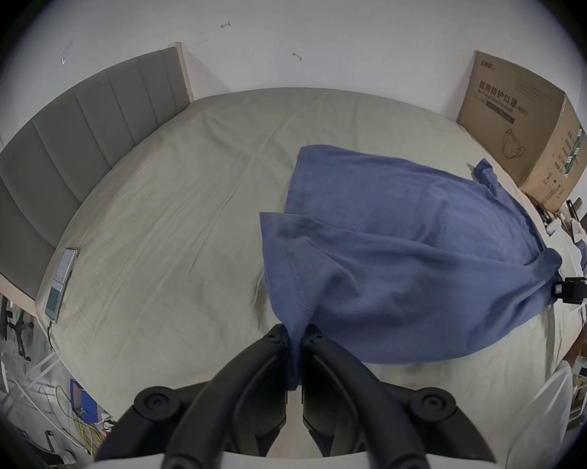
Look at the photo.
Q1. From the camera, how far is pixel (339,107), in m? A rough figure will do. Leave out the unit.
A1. 0.55

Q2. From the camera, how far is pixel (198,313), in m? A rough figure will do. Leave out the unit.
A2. 0.18

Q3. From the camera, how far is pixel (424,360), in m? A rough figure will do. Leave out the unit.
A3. 0.13

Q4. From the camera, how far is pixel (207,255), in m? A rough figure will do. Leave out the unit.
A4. 0.22

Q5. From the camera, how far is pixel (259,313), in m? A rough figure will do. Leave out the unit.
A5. 0.18

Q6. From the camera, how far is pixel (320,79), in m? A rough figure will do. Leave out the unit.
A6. 0.75

